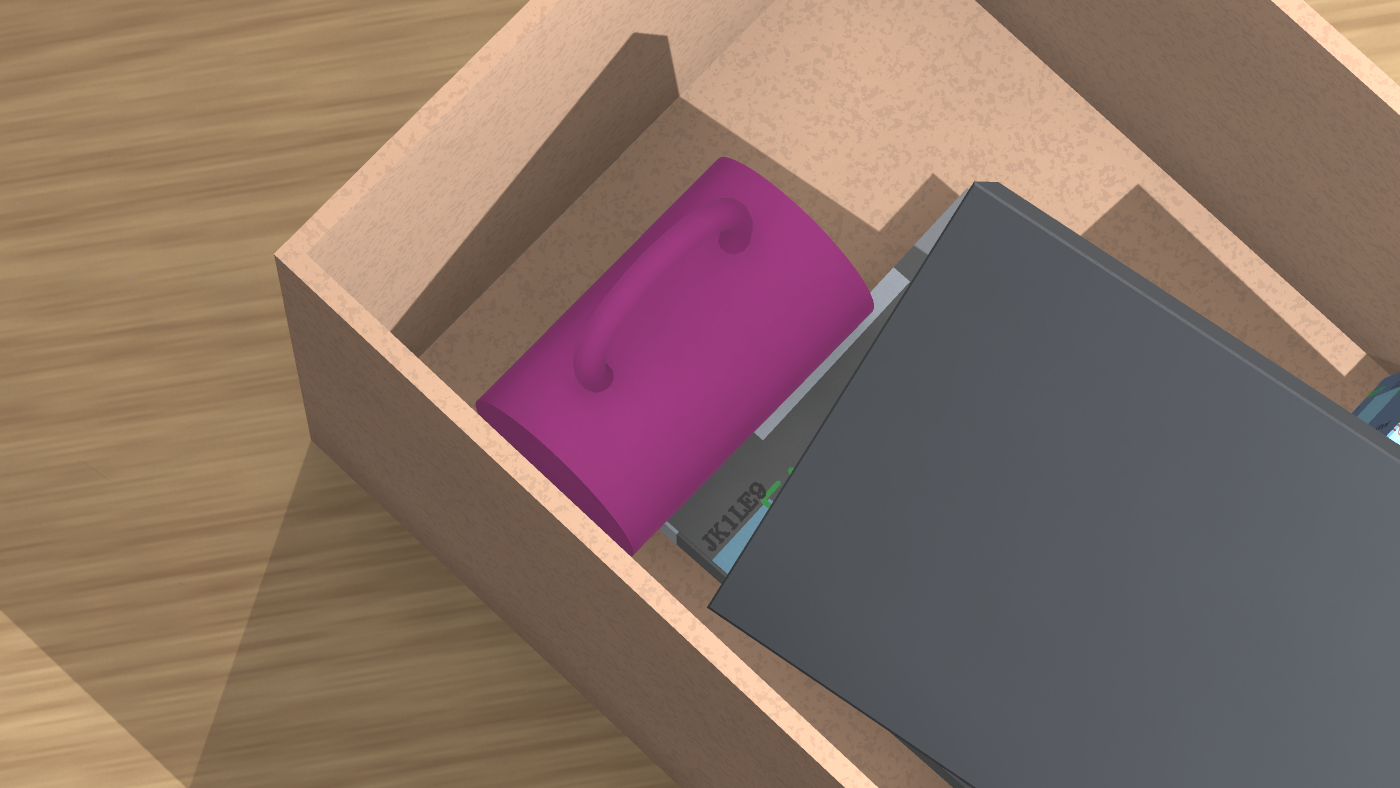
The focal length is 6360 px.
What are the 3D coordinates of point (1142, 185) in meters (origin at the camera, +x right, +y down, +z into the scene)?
(0.143, -0.067, 2.050)

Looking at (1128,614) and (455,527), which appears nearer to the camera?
(1128,614)

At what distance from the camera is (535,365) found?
77.69 inches

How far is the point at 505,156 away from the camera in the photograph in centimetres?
192.4

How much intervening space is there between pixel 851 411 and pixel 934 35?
0.849 ft

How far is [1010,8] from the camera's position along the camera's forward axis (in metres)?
2.041

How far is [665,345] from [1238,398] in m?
0.228

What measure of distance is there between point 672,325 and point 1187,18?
0.618ft

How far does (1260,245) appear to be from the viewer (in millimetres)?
2033

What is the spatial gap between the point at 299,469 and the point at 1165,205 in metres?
0.291

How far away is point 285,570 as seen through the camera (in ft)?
6.621

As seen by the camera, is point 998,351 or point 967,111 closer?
point 998,351

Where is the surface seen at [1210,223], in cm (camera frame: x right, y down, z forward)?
(16.4, -5.5, 204.7)

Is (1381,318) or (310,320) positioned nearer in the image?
(310,320)

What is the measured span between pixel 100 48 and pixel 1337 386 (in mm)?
414

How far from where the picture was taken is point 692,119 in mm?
2054

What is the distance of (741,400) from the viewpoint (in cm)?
197.5

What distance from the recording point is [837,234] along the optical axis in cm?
204.5

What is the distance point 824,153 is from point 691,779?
21.6cm

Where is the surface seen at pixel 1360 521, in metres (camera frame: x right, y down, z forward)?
(0.187, 0.036, 1.798)

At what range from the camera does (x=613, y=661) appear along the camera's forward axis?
191.4cm
